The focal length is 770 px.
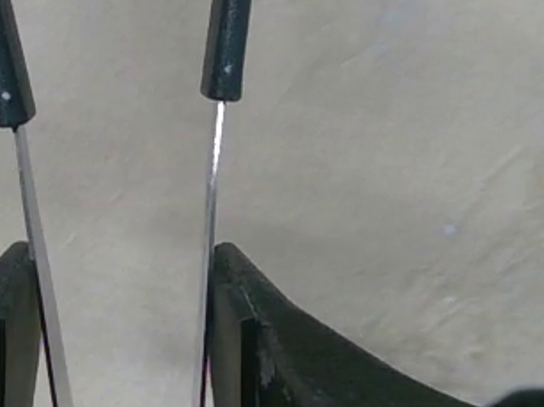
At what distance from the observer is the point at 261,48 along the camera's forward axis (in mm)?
207

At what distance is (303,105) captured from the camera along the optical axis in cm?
21.1

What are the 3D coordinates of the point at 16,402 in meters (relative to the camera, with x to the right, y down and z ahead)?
(-0.036, 0.029, 0.106)

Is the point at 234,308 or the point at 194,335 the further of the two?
the point at 194,335

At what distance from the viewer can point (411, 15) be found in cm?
20.9

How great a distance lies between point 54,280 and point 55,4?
0.078 meters

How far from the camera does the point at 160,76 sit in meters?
0.207

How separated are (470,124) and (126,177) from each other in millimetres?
93

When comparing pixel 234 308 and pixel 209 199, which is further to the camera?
pixel 209 199

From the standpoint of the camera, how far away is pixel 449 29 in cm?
21.0

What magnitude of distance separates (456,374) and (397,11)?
10.2cm

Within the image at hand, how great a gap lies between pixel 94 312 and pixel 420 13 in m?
0.121

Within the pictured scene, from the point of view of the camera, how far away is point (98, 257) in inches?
8.46

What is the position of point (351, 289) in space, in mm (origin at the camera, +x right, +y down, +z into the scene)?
(21, 24, 222)

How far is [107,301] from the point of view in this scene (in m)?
0.218

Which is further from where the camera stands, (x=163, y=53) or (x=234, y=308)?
(x=163, y=53)

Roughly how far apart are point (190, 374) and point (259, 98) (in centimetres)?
8.2

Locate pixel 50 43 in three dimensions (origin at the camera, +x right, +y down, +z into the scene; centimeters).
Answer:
(-6.1, -4.4, 20.2)

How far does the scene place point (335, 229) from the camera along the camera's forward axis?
0.218 metres

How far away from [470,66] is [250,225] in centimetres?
7.2

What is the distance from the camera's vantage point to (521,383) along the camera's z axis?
0.758 feet
